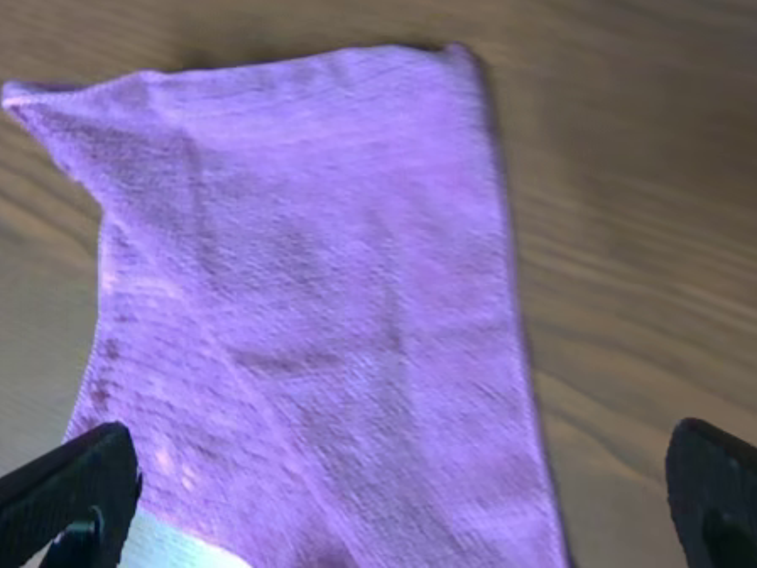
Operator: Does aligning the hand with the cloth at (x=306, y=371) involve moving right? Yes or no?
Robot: No.
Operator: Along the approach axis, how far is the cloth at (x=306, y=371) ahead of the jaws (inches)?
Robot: 6.0 in.
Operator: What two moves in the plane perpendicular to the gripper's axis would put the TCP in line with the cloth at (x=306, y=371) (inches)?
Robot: Left by 1.7 in, down by 3.6 in.
